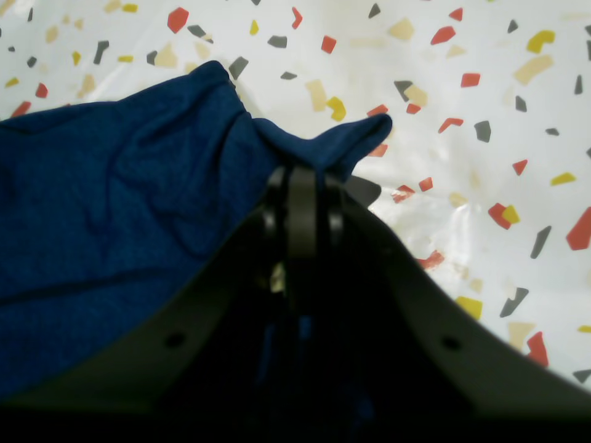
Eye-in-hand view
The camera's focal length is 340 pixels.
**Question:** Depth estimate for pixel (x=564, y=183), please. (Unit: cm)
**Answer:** 14.8 cm.

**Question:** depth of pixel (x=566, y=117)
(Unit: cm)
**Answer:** 14.9 cm.

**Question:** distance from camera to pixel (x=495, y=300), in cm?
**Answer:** 15.0 cm.

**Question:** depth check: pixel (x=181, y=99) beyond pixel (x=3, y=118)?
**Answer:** No.

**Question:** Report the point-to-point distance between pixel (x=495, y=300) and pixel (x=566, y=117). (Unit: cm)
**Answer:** 9.1 cm.

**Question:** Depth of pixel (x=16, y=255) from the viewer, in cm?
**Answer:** 17.7 cm.

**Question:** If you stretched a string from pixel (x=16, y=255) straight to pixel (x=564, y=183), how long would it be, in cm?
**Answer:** 26.9 cm.

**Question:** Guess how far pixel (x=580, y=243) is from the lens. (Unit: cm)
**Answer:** 14.5 cm.

